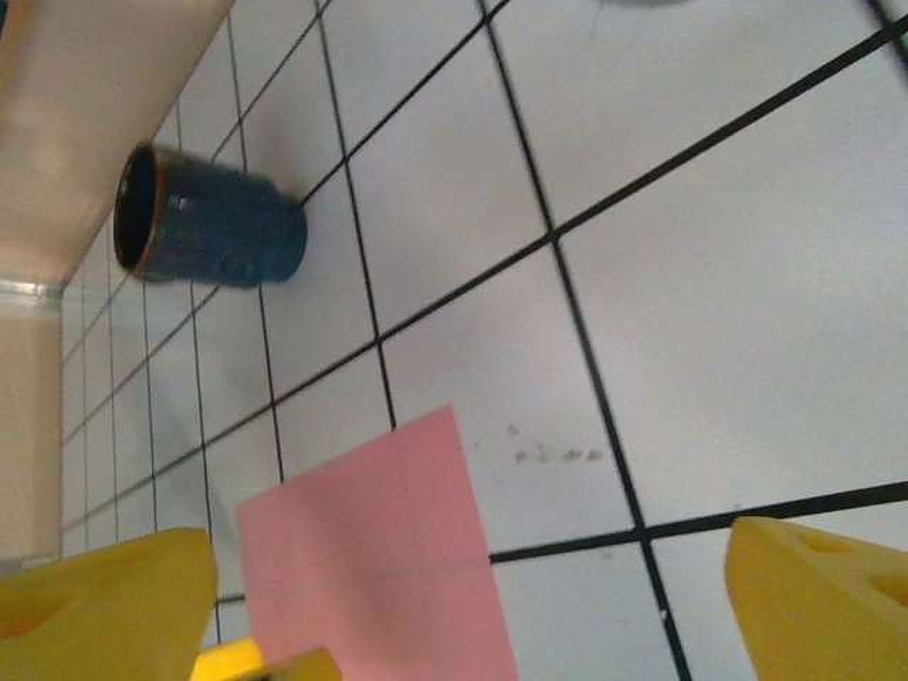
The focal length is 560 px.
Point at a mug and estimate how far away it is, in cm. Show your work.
Position in the image: (214, 216)
Opposite edges: (113, 203), (306, 251)
Span in the image = √((306 − 113)² + (251 − 203)²) = 199 px
Physical span ≈ 9.9 cm
Distance = focal length × physical span / span in the image = 560 × 9.9 / 199 = 27.9 cm
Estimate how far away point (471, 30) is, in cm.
22.9
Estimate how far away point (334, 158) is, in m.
0.294
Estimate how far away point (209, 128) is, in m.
0.417
